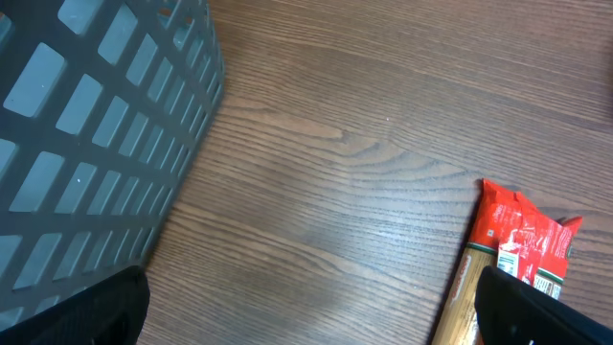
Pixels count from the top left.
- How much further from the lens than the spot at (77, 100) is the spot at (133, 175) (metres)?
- approx. 0.067 metres
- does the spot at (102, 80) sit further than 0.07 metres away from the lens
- yes
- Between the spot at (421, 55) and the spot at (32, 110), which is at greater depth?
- the spot at (421, 55)
